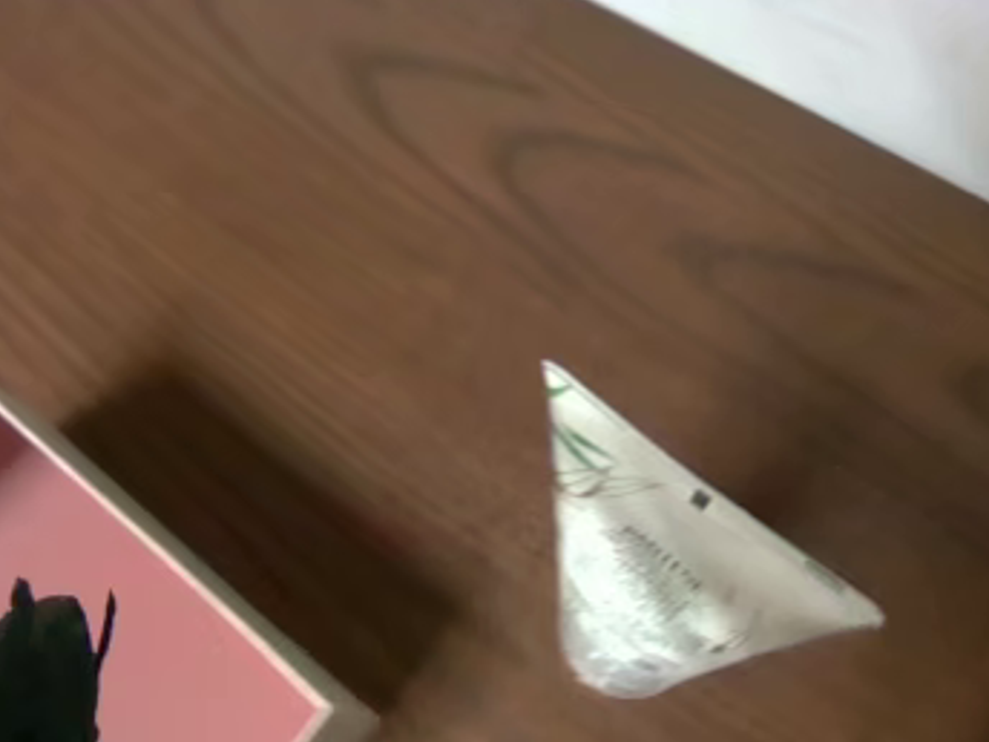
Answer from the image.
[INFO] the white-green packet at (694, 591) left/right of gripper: right
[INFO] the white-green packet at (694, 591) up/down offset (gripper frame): down: 6.2cm
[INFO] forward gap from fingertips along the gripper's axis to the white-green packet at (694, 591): 8.9cm
